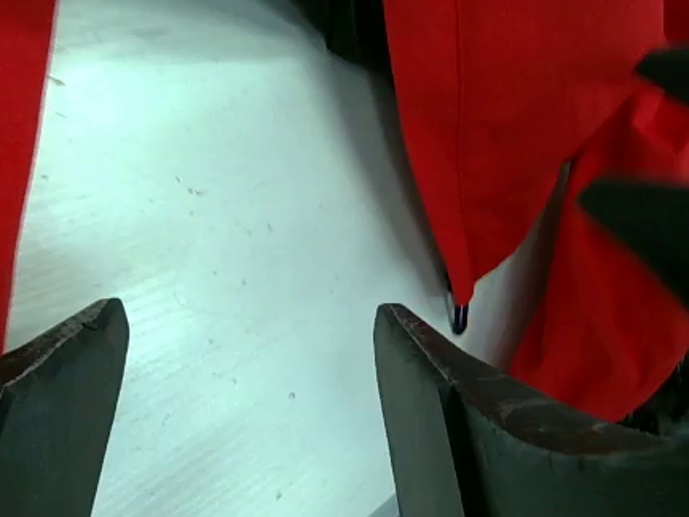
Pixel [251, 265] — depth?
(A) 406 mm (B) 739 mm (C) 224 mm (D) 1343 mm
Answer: (C)
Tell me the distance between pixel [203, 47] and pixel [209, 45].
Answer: 3 mm
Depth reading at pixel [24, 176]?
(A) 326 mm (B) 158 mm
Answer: (B)
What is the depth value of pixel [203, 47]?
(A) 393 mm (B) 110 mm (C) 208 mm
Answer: (C)
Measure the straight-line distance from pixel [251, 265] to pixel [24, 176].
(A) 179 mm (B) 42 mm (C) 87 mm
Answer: (C)
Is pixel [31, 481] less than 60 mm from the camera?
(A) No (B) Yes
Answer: (A)
